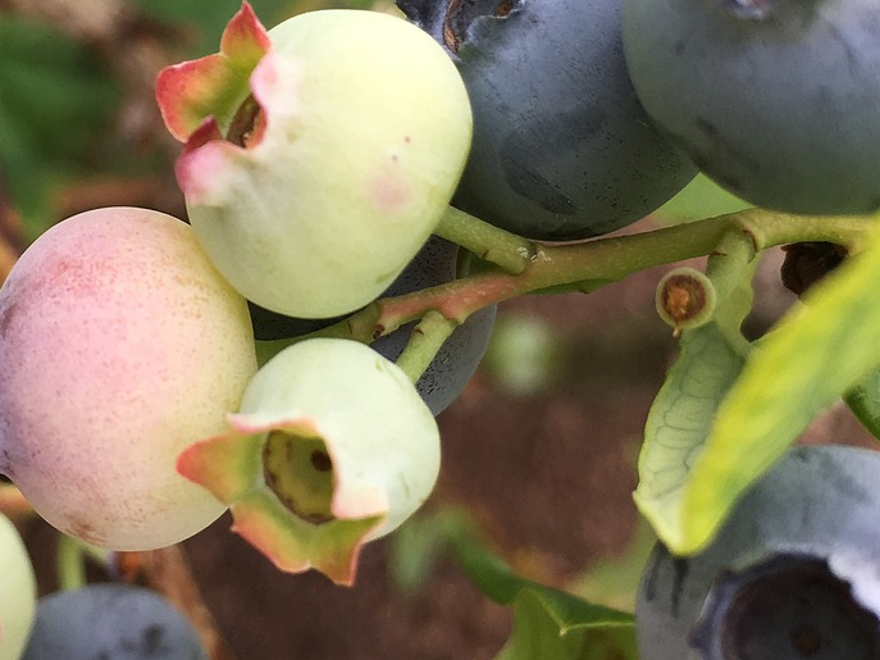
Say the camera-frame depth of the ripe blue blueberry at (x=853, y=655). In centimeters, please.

7.6 cm

